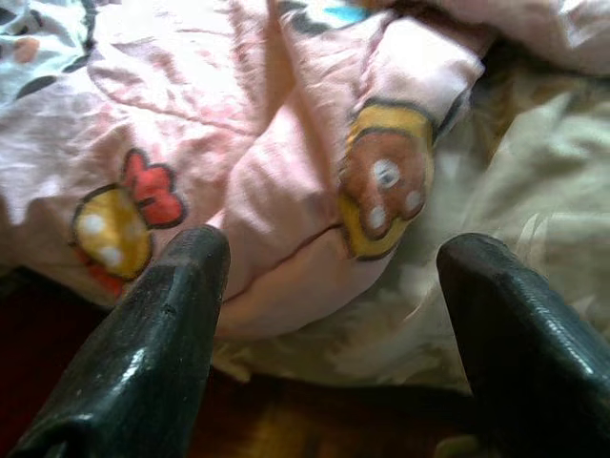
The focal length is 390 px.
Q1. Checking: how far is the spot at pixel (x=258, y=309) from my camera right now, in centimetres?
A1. 20.2 cm

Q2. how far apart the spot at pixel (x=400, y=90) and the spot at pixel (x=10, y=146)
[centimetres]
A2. 27.7 cm

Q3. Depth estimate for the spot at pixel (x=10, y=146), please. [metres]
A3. 0.277 m

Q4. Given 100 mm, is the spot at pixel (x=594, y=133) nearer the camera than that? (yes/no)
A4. no

